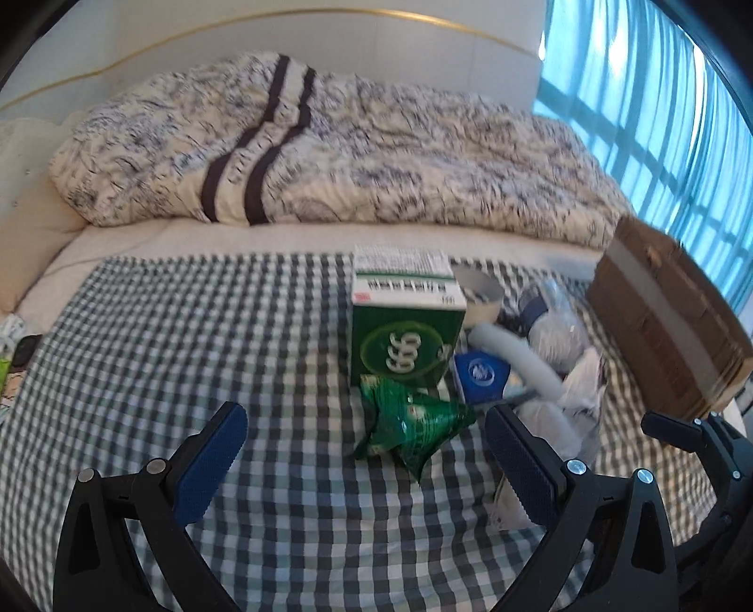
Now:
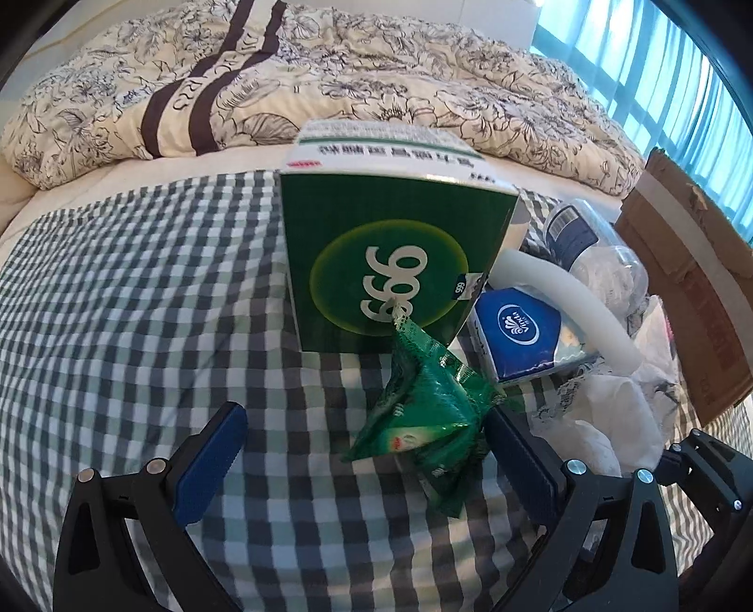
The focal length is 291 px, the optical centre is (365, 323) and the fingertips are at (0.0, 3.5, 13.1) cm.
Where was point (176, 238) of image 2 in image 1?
[251, 304]
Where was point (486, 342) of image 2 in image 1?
[460, 383]
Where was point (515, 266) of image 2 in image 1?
[483, 335]
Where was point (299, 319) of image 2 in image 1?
[352, 368]
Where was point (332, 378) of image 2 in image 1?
[367, 401]
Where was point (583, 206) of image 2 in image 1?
[547, 285]
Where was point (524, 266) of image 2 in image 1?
[488, 335]
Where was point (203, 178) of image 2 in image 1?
[265, 255]
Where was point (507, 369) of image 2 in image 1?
[471, 399]
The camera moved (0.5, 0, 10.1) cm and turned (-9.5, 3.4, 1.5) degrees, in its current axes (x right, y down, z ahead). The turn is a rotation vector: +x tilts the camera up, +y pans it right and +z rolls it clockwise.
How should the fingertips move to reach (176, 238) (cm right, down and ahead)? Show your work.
In image 1: (251, 304)
Lens distortion: too large to triangulate
Estimated depth ≈ 18.0 cm
Right of the camera ≈ -14.3 cm
Down from the camera ≈ -6.4 cm
Offset = (right, down, depth) - fingertips = (-14.3, -6.4, 18.0) - (0.0, 3.5, 13.1) = (-14.3, -9.9, 4.9) cm
If I closed now, would that point be between the fingertips? no
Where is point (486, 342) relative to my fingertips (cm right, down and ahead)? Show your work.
In image 1: (460, 383)
Lens distortion: small
With the camera's turn undone = (460, 383) rotated by (9.5, -3.4, -1.5) degrees = (440, 331)
Parallax in x = 440 - 486 = -46 px
Pixels from centre = 440 - 365 = 75 px
Depth = (focal length * move right - pixels from centre * move ahead) / parallax = (291 * 0.5 - 75 * 10.1) / (-46) = (145.5 - 757.5) / (-46) = -612 / (-46) = 13.3 cm
Right of the camera ≈ 5.9 cm
Down from the camera ≈ 1.0 cm
Offset = (right, down, depth) - fingertips = (5.9, 1.0, 13.3) - (0.0, 3.5, 13.1) = (5.9, -2.5, 0.2) cm
If I closed now, would that point be between the fingertips? no
